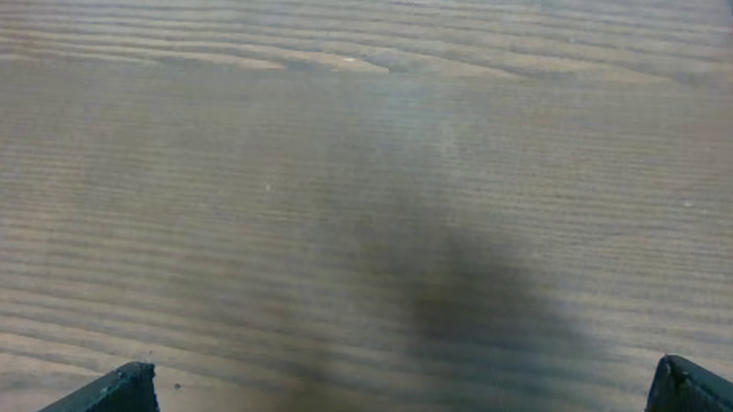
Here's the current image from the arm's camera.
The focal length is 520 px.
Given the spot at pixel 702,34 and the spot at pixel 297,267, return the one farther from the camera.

the spot at pixel 702,34

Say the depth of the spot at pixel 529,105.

27.3 cm

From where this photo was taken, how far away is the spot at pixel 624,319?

20.3 cm

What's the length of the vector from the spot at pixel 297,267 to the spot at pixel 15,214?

14.4 cm

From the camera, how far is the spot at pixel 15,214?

25.6 cm

